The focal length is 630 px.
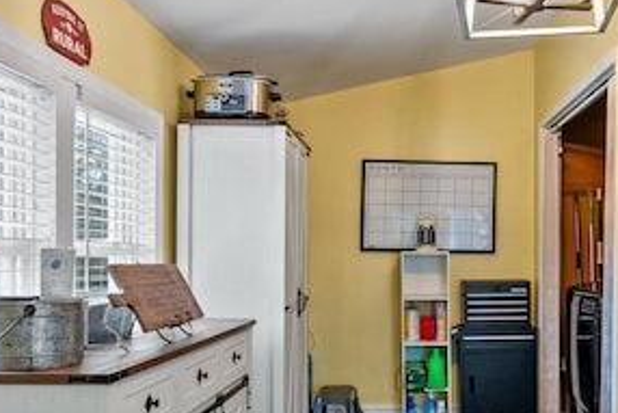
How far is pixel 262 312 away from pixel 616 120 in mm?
1861

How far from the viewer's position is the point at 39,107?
2.32 m

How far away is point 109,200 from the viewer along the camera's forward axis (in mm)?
2852

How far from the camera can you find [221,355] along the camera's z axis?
250 cm

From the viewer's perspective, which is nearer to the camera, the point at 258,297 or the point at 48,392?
the point at 48,392

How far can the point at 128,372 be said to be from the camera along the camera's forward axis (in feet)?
5.50

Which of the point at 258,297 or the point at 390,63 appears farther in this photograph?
the point at 390,63

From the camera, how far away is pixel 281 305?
310cm

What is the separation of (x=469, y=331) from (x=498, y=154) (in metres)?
1.29

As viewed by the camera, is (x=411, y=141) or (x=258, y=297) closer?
(x=258, y=297)

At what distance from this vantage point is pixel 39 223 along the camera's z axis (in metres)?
2.29

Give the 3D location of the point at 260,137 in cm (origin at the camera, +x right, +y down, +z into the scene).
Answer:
(-21, -33, 317)

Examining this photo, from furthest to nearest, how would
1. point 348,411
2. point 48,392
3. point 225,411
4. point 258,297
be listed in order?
point 348,411, point 258,297, point 225,411, point 48,392

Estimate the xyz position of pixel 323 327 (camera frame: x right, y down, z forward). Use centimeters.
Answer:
(12, 86, 446)

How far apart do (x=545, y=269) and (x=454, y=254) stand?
659mm

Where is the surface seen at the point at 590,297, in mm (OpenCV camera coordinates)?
(1752, 559, 3631)

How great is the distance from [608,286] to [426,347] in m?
1.66

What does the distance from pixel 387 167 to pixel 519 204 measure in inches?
38.6

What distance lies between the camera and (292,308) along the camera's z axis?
3.32 metres

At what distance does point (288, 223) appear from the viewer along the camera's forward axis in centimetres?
322

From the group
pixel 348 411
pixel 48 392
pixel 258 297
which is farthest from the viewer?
pixel 348 411

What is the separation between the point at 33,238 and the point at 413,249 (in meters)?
2.61

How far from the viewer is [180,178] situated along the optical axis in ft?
10.5
